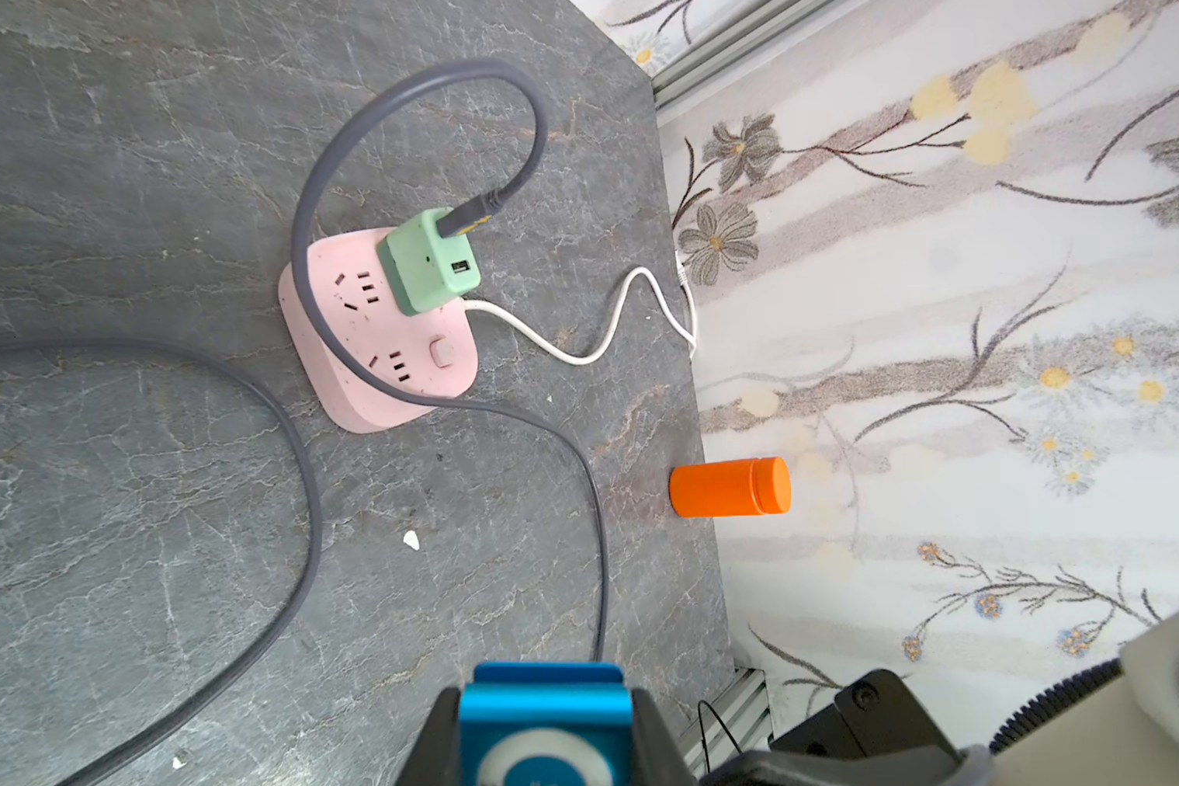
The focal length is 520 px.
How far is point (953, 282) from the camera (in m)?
0.542
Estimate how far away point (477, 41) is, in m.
0.418
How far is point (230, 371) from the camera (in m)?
0.245
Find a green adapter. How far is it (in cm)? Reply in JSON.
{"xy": [432, 273], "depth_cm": 26.3}
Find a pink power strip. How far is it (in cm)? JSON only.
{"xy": [417, 351], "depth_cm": 29.6}
